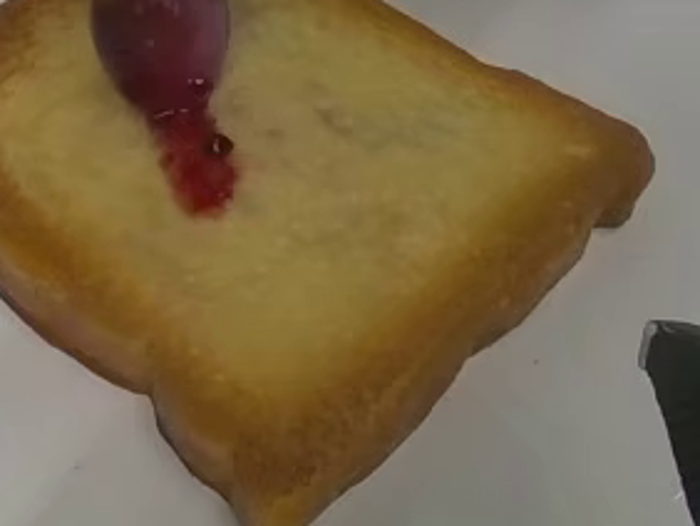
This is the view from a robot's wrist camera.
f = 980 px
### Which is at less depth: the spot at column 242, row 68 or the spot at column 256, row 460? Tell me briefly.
Looks like the spot at column 256, row 460.

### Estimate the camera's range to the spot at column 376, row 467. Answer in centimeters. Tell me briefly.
Depth: 17.8 centimetres.

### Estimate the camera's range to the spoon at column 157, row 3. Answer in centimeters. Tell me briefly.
It's roughly 18.5 centimetres from the lens.

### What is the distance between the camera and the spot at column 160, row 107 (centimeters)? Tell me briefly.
About 20.2 centimetres from the camera.

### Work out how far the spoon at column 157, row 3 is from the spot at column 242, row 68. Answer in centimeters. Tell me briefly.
approx 3.2 centimetres

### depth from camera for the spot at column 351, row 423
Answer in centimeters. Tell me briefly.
Its depth is about 16.4 centimetres.

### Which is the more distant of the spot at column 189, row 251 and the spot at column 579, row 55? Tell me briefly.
The spot at column 579, row 55 is further.

